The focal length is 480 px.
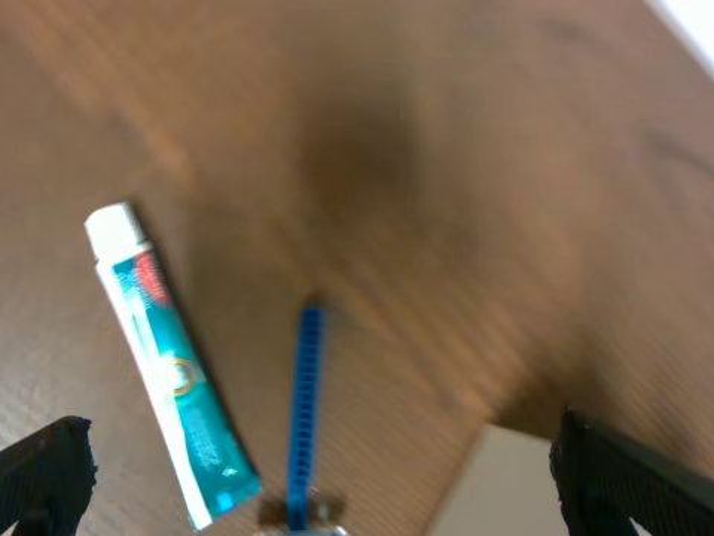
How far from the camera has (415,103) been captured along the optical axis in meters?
0.295

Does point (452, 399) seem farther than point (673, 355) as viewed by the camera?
No

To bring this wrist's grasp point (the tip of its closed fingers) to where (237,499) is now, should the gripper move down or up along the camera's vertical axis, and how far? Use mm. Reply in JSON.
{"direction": "down", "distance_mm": 74}

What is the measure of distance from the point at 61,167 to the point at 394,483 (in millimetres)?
231

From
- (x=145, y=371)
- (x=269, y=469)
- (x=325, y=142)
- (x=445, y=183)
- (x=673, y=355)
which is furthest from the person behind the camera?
(x=673, y=355)

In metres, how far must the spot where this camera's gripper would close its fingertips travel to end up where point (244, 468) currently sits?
0.152

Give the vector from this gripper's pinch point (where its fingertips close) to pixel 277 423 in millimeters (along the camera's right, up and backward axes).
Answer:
(-30, -44, -144)

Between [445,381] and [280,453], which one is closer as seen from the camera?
[280,453]

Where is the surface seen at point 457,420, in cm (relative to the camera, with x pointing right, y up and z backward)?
(5.6, -8.7, -28.1)

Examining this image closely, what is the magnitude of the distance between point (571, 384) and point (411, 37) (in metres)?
0.239

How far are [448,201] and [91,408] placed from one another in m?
0.221

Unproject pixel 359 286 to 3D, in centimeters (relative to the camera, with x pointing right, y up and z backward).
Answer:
(0.1, -1.0, -26.6)

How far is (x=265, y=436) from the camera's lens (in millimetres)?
236

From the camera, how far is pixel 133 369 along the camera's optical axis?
21.4 cm

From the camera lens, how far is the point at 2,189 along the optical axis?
20.1 cm

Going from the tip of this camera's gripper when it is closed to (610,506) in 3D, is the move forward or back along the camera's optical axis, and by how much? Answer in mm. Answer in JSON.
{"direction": "back", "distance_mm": 17}

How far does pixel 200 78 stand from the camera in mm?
244

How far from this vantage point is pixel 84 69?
0.221 metres

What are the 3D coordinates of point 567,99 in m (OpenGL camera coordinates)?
(0.144, 0.116, -0.346)

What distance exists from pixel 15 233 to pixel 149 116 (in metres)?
0.083

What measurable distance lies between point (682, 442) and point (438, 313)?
0.210 metres

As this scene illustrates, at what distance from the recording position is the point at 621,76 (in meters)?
0.370

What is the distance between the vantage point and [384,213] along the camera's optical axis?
278 millimetres

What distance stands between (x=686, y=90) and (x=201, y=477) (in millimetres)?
440

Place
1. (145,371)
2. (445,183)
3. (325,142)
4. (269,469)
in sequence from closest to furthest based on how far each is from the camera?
(145,371)
(269,469)
(325,142)
(445,183)

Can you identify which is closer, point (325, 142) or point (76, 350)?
point (76, 350)

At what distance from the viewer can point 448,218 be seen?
295 millimetres
